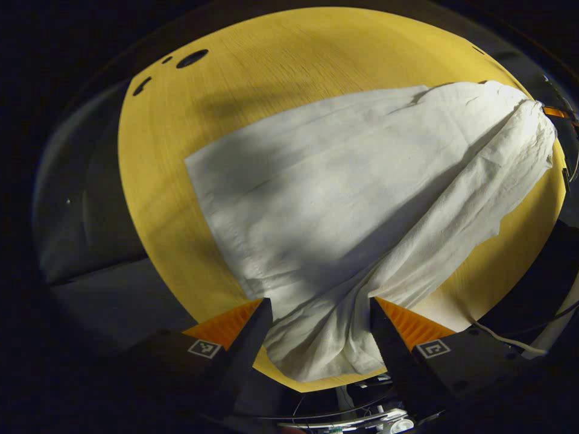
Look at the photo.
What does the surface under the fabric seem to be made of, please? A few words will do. Wood or wood-effect laminate
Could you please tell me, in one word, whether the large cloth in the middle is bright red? White
Point (347, 128): more than 2 inches from the lens or not? yes
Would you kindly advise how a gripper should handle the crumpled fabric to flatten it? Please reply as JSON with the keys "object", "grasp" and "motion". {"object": "crumpled fabric", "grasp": "pinch gently at an edge or corner", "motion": "lift slightly and pull slowly outward to smooth the folds"}
depth of point (375, 163)
(in inches) Reply in plain English. Estimated at 6 inches.
Work out how far the spot at (356, 199) is from the camera's viewpoint. (in inches) Reply in plain English. Maybe 6 inches.
